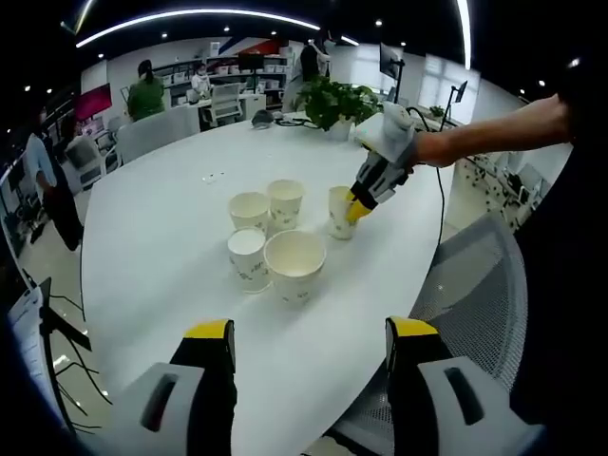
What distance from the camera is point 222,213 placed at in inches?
17.25

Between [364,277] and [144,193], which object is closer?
[364,277]

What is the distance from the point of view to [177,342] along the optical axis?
0.715 feet

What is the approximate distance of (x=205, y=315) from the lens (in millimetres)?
261

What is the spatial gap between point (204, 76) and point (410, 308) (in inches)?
165.22

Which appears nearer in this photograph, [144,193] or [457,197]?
[144,193]

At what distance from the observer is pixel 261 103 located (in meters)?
2.771

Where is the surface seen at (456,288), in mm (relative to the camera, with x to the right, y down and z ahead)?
(298, 122, 316)

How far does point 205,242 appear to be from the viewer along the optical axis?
0.369 metres

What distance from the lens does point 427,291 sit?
1.234ft

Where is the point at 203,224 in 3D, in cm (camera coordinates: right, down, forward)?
(-23.6, -0.8, 40.6)

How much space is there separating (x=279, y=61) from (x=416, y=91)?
370.4 centimetres

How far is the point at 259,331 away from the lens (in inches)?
10.08

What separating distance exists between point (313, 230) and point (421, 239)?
253 mm

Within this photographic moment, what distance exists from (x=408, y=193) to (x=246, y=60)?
3981 mm

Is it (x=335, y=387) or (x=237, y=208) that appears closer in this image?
(x=335, y=387)

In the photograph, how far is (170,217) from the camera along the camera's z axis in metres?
0.416

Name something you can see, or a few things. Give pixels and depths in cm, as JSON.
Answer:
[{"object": "cup", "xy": [341, 210], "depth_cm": 35.3}]
